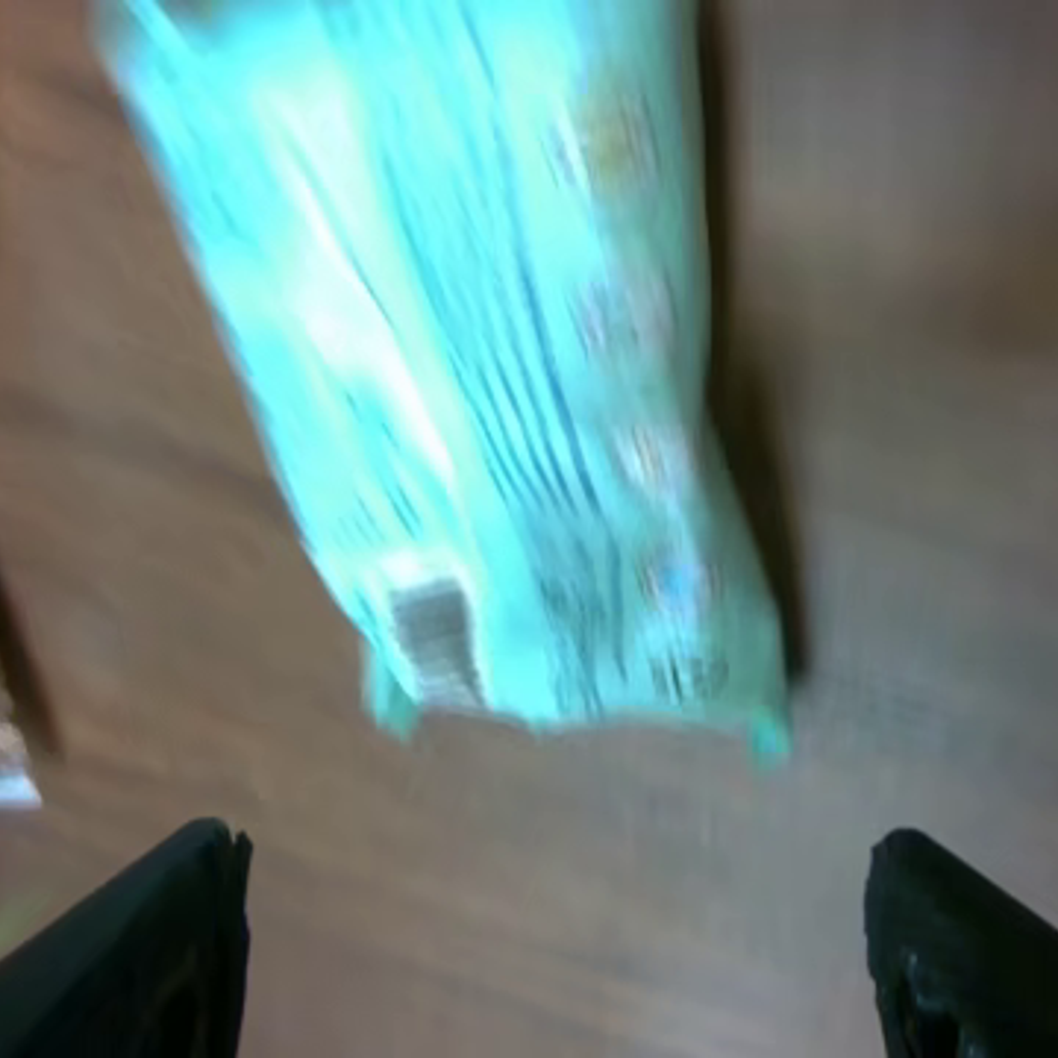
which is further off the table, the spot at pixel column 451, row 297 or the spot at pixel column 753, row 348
It's the spot at pixel column 451, row 297.
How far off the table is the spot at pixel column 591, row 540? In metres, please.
It's 0.024 m up.
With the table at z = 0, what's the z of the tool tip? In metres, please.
The drop is 0.071 m.
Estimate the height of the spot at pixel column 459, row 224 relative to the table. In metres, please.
Its height is 0.032 m.
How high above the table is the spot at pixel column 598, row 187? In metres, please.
Its height is 0.029 m.
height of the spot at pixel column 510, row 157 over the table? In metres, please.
Its height is 0.031 m.
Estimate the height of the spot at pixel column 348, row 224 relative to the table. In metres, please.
It's 0.030 m up.
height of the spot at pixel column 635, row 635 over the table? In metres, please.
Its height is 0.023 m.
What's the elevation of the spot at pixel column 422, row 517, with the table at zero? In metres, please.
It's 0.024 m up.
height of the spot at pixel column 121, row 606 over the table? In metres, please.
It's 0.000 m up.
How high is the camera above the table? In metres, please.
It's 0.135 m up.
